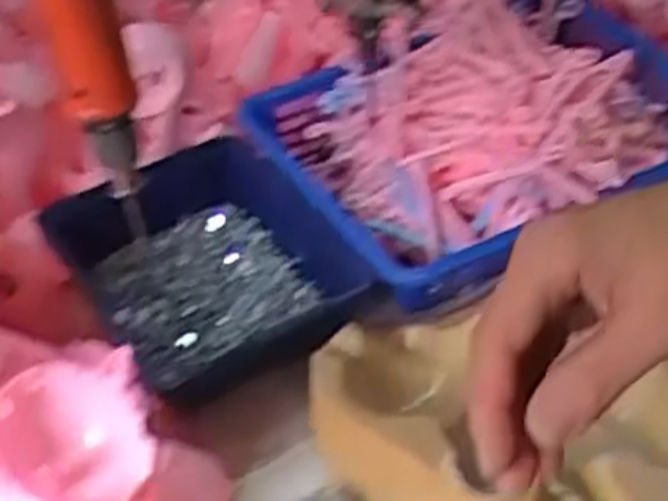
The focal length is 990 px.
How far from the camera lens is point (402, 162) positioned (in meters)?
0.60

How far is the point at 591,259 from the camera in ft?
1.07

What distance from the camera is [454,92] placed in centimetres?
61.9

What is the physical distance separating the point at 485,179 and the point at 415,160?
4.4cm

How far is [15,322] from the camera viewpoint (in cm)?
60.6

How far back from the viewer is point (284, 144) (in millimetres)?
659

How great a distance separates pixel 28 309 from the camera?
1.970ft

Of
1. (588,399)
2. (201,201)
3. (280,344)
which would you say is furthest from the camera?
(201,201)

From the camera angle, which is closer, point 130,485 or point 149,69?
point 130,485

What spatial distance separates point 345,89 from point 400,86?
45mm

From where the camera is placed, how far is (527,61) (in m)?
0.64

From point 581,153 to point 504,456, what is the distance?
0.30 metres

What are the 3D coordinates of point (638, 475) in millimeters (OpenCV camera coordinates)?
(140, 103, 454)

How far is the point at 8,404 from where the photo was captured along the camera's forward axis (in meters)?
0.42

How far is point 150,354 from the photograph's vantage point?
571 millimetres

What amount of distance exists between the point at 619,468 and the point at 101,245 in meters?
0.33

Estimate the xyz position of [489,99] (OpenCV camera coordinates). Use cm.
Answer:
(9.6, -9.3, 60.9)

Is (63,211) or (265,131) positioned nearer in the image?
(63,211)

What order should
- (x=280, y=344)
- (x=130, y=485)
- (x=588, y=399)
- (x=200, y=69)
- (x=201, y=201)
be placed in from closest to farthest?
(x=588, y=399), (x=130, y=485), (x=280, y=344), (x=201, y=201), (x=200, y=69)

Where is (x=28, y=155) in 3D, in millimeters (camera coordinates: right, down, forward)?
(-176, -55, 570)

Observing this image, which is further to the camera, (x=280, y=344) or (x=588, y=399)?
(x=280, y=344)

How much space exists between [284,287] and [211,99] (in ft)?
0.75

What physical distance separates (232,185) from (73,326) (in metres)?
0.13
